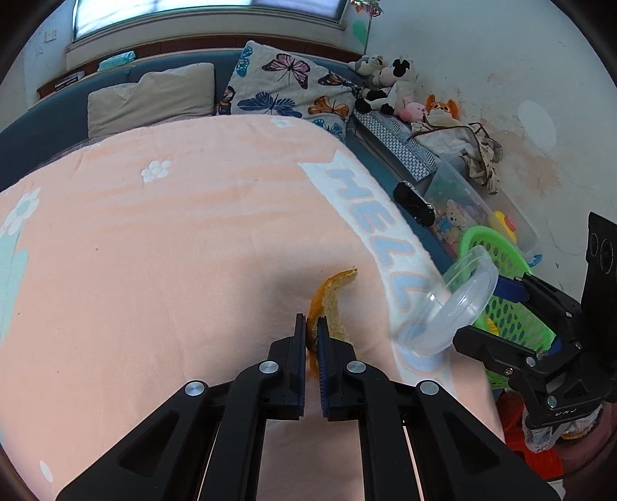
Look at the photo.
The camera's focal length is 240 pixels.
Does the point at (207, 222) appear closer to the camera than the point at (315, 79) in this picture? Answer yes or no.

yes

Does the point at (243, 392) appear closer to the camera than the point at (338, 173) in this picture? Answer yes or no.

yes

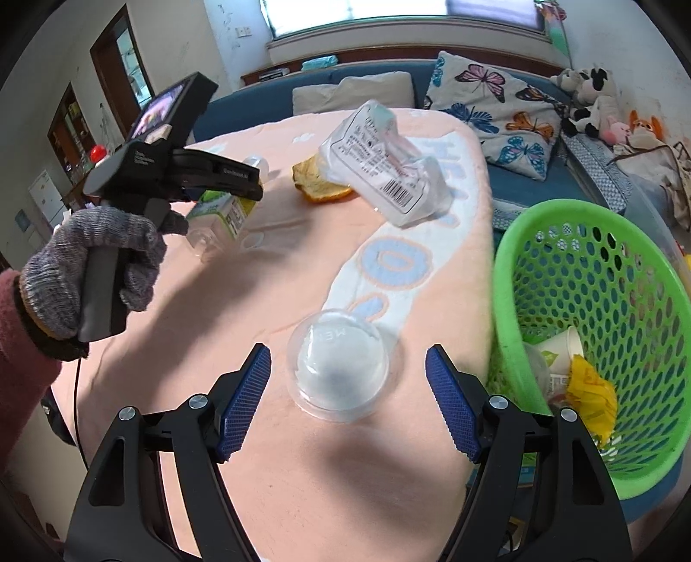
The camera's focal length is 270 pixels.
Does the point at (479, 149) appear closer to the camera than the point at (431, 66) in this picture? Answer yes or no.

yes

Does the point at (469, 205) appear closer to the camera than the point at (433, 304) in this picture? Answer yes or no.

no

